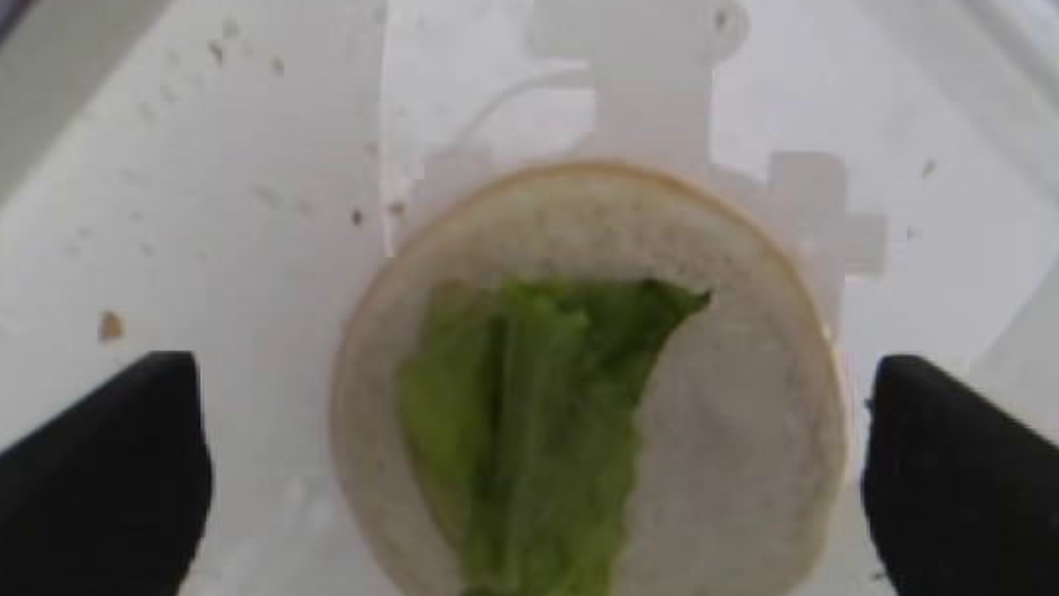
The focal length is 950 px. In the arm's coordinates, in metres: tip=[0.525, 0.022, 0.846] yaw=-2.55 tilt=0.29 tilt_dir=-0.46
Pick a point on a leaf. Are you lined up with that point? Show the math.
Leaf: at (530, 454)
Going straight down, the gripper lands at: (563, 355)
Error right in the image ≈ -0.005 m
Error up in the image ≈ -0.018 m
Image right, in the arm's axes = (cos(yaw), sin(yaw)) = (cos(-2.55), sin(-2.55)) = (-0.830, -0.558)
Image up, in the arm's axes = (-sin(yaw), cos(yaw)) = (0.558, -0.830)
Move = error right × image right + error up × image up = -0.005 × (-0.830, -0.558) + (-0.018) × (0.558, -0.830) = (-0.006, 0.018) m
Goal = tip + move = (0.525, 0.022) + (-0.006, 0.018) = (0.519, 0.040) m
Length of the move = √((-0.006)² + 0.018²) = 0.019 m
Lined up (within 0.02 m)? 0.019 < 0.02, so yes
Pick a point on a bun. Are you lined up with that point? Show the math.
Bun: at (748, 409)
Going straight down, the gripper lands at: (563, 355)
Error right in the image ≈ 0.032 m
Error up in the image ≈ -0.018 m
Image right, in the arm's axes = (cos(yaw), sin(yaw)) = (cos(-2.55), sin(-2.55)) = (-0.830, -0.558)
Image up, in the arm's axes = (-sin(yaw), cos(yaw)) = (0.558, -0.830)
Move = error right × image right + error up × image up = 0.032 × (-0.830, -0.558) + (-0.018) × (0.558, -0.830) = (-0.037, -0.003) m
Goal = tip + move = (0.525, 0.022) + (-0.037, -0.003) = (0.488, 0.019) m
Length of the move = √((-0.037)² + (-0.003)²) = 0.037 m
Lined up (within 0.02 m)? 0.037 ≥ 0.02, so no
